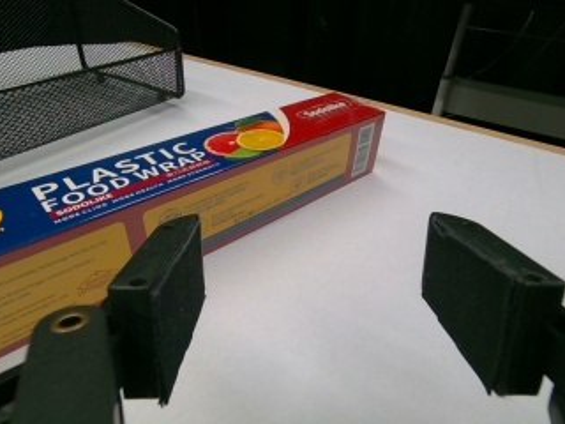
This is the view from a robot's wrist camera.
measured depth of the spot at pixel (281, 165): 9.4 inches
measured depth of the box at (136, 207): 7.2 inches
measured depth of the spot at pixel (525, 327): 2.8 inches
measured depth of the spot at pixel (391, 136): 15.2 inches
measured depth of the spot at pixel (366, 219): 10.7 inches
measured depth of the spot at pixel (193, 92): 17.9 inches
